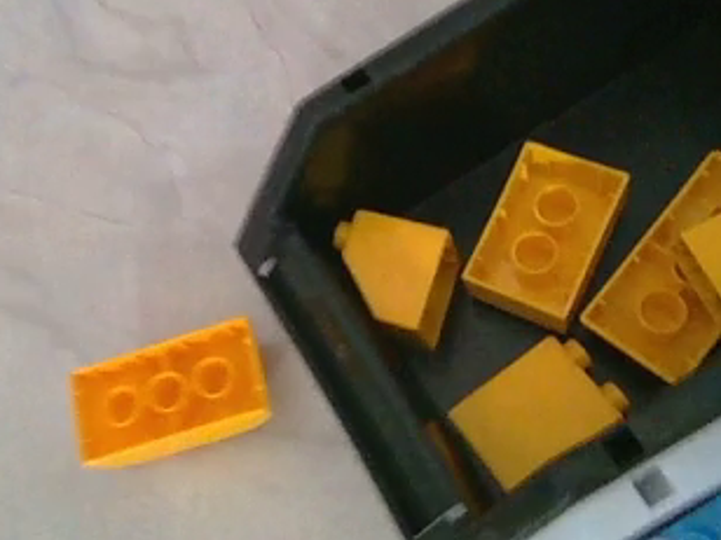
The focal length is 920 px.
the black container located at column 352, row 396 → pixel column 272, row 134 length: 4.5 in
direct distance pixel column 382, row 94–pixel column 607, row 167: 3.0 in
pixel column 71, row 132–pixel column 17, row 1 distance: 3.0 in
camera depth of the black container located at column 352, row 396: 10.3 in
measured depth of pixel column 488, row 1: 9.6 in
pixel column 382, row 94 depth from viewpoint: 9.7 in
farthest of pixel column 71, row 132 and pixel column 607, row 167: pixel column 71, row 132
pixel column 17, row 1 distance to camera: 15.1 in
